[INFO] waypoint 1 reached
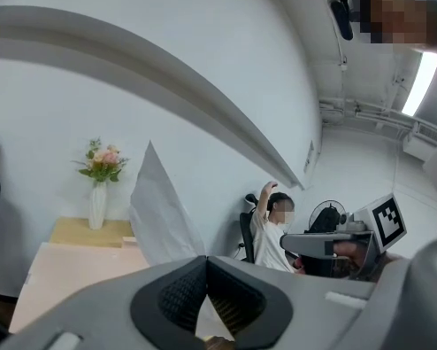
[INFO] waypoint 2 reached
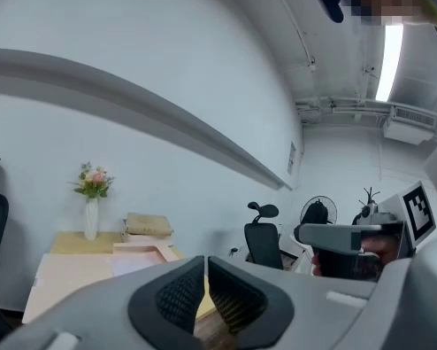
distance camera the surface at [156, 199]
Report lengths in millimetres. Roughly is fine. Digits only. 767
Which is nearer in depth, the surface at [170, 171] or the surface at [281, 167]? surface at [170, 171]
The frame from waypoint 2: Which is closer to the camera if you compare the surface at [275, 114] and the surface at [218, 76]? surface at [218, 76]
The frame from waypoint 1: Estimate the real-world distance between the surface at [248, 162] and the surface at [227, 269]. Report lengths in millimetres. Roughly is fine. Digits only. 1134
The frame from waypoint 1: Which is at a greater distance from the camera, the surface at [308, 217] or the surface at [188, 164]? surface at [308, 217]
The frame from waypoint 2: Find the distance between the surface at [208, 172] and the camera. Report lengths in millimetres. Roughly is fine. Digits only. 1078
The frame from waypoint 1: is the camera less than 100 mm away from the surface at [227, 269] Yes
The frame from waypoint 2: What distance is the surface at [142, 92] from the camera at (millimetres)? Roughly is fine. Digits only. 552
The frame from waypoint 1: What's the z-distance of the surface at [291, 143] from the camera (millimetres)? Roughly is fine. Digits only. 1386
